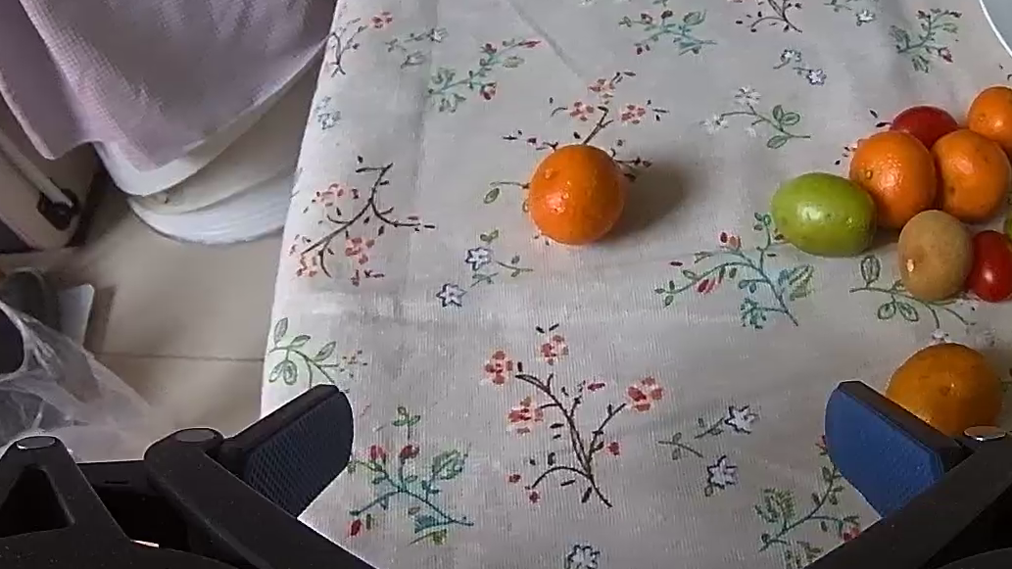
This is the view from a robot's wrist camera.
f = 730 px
The orange at x=575, y=198: how wide? Answer in a sentence.

The width across the orange at x=575, y=198 works out to 3.2 centimeters.

distance from the orange at x=575, y=198 to the plastic bag at x=63, y=393? Answer in a sentence.

Measured point to point, the orange at x=575, y=198 and the plastic bag at x=63, y=393 are 46.9 centimeters apart.

Let me know the depth of the orange at x=575, y=198. Answer in a sentence.

Relative to the camera, the orange at x=575, y=198 sits at a depth of 23.5 centimeters.

